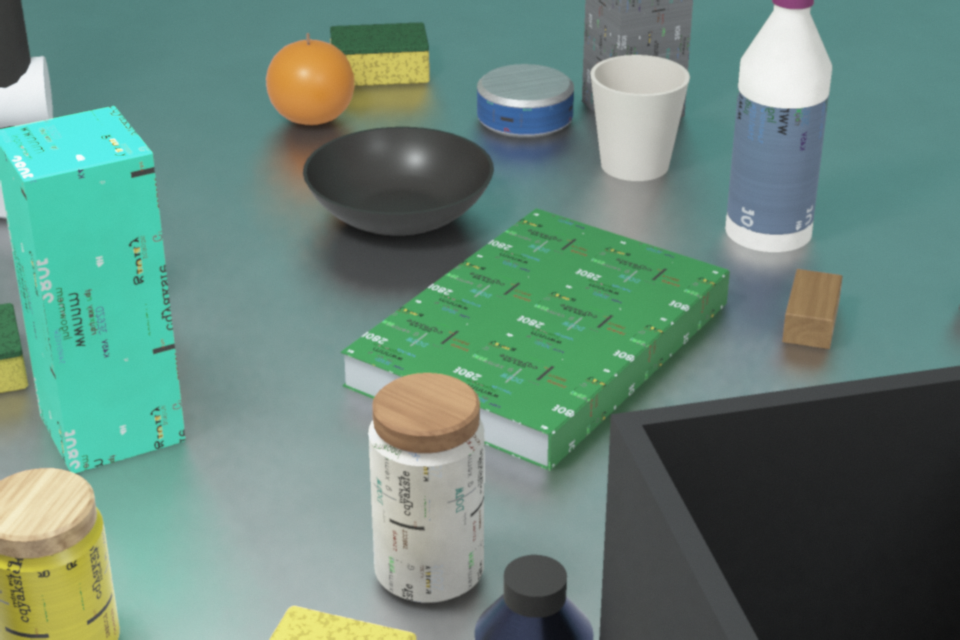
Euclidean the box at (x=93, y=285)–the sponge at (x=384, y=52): 59.6 cm.
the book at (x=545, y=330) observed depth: 114.5 cm.
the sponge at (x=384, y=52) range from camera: 153.1 cm.
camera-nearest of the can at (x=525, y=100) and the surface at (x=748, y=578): The surface at (x=748, y=578).
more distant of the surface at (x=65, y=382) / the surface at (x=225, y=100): The surface at (x=225, y=100).
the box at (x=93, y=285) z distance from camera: 99.7 cm.
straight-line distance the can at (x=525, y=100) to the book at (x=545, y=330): 35.3 cm.
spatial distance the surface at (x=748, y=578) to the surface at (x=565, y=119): 73.7 cm.
